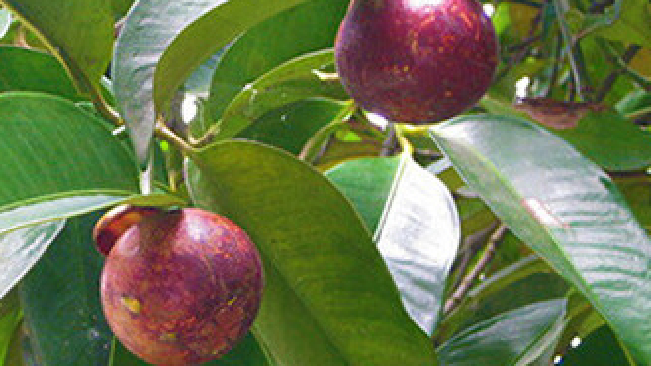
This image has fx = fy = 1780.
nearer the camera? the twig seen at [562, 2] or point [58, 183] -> point [58, 183]
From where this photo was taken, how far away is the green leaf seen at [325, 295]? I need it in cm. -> 63 centimeters
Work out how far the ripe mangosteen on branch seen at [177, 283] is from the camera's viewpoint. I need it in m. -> 0.60 meters
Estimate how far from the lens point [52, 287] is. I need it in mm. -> 690 millimeters
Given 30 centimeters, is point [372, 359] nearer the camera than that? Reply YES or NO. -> NO
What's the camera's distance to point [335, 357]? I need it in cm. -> 63 centimeters
